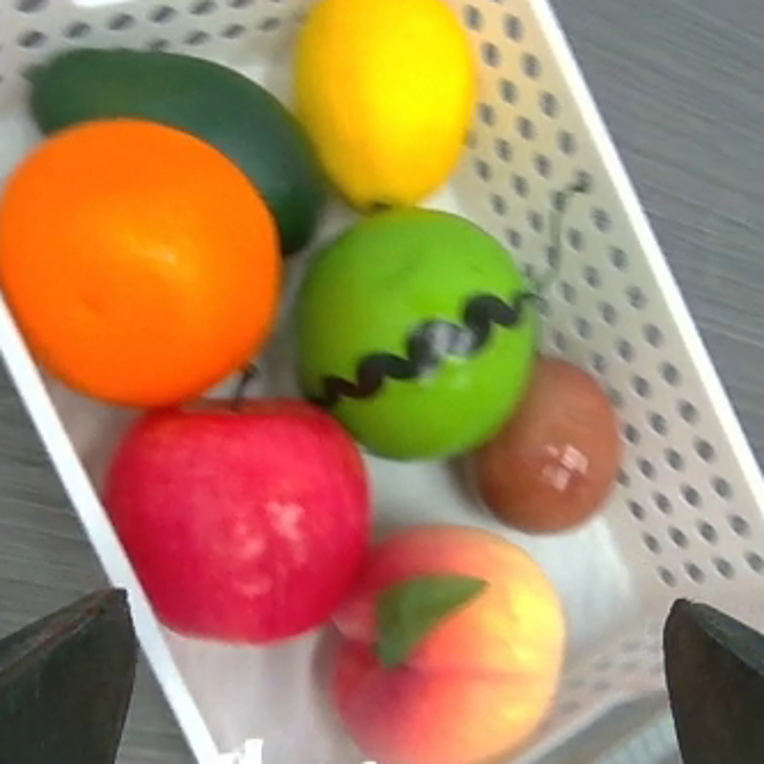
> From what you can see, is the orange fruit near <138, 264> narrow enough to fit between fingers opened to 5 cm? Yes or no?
No
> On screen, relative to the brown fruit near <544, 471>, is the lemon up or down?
Up
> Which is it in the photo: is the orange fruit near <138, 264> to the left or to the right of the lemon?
Left
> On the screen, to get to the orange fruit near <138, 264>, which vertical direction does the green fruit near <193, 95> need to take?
Down
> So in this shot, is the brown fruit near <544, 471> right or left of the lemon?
Right
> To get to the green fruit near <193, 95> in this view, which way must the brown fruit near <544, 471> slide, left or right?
Left
